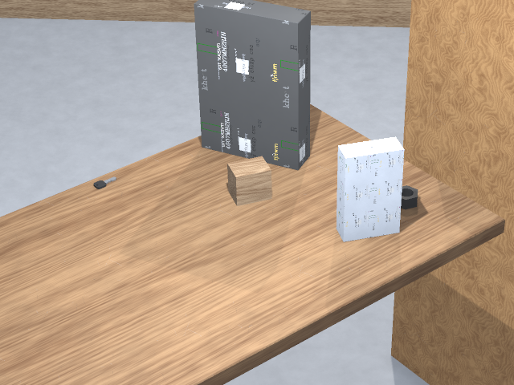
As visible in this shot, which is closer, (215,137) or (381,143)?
(381,143)

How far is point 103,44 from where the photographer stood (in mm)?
4421

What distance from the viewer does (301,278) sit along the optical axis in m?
1.818

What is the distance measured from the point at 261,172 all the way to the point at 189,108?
206.7 centimetres

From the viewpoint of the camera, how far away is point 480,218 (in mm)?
1942

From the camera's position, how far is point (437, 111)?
8.081 feet

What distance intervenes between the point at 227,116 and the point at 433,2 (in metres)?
0.548

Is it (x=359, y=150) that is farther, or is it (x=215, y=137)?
(x=215, y=137)

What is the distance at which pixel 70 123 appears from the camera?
393.4 centimetres

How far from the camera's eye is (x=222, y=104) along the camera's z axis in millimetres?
2072

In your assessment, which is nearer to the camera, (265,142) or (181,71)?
(265,142)

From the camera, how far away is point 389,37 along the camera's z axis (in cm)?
442.2

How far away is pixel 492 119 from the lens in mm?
2336

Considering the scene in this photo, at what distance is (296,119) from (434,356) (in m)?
1.002

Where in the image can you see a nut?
(409,197)

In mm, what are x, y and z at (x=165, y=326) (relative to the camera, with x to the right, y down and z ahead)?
(-135, 199, 1729)

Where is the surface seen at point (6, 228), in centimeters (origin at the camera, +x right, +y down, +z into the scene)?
(-41.8, 6.1, 194.5)

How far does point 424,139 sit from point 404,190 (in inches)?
22.32
